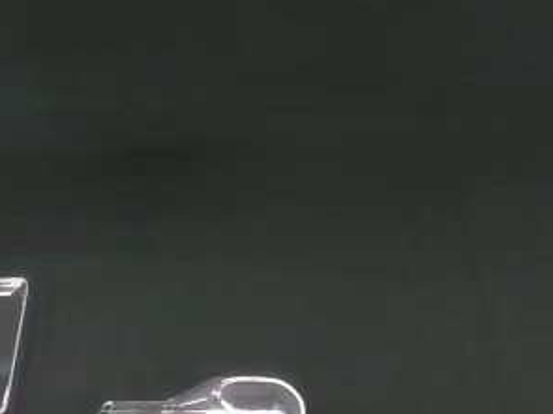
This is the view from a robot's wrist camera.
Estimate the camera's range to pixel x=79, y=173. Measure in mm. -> 749mm
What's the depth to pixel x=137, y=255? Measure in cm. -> 70cm
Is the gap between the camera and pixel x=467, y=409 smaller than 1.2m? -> Yes
